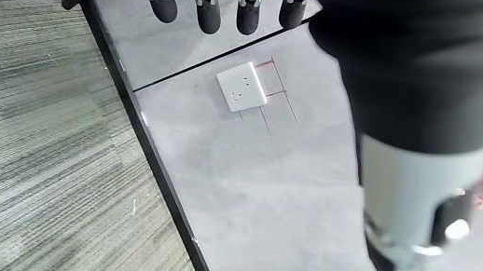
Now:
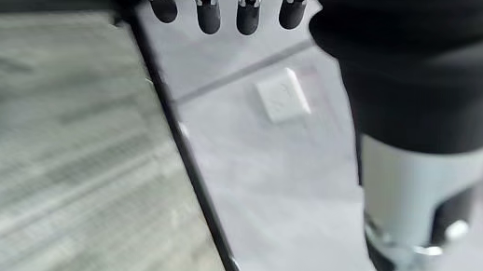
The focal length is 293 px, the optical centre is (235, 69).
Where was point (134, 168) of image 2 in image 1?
[90, 159]
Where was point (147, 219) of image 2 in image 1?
[105, 209]
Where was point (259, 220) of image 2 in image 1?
[219, 204]
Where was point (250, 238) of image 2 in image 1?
[210, 222]
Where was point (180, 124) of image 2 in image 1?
[139, 113]
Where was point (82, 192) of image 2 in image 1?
[32, 187]
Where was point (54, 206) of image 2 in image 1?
[1, 204]
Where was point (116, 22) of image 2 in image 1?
[64, 4]
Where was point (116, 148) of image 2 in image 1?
[68, 140]
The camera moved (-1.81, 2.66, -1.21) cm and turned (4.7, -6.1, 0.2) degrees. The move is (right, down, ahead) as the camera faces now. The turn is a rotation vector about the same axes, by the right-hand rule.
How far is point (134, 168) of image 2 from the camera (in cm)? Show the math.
Match in image 1: (90, 159)
Lens distortion: small
Without the rotation = (90, 159) rotated by (-4.7, 6.1, -0.2) degrees = (124, 182)
Shift in y = 182 - 168 = 14 px
Pixels from centre = 182 - 69 = 113 px
Depth = (focal length * move down - pixels from centre * move ahead) / shift = (293 * 2.66 - 113 * (-1.21)) / 14 = (779.38 - (-136.73)) / 14 = 916.11 / 14 = 65.4 cm
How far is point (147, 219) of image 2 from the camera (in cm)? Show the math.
Match in image 1: (105, 209)
Lens distortion: small
Without the rotation = (105, 209) rotated by (-4.7, 6.1, -0.2) degrees = (137, 234)
Shift in y = 234 - 219 = 15 px
Pixels from centre = 234 - 69 = 165 px
Depth = (focal length * move down - pixels from centre * move ahead) / shift = (293 * 2.66 - 165 * (-1.21)) / 15 = (779.38 - (-199.65)) / 15 = 979.03 / 15 = 65.3 cm
